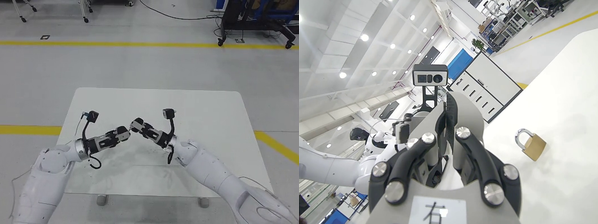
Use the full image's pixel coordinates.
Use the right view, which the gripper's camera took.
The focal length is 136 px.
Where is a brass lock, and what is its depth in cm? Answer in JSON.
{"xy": [532, 145], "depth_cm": 25.9}
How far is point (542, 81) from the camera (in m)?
0.420
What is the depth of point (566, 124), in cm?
25.1
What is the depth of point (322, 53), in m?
3.015
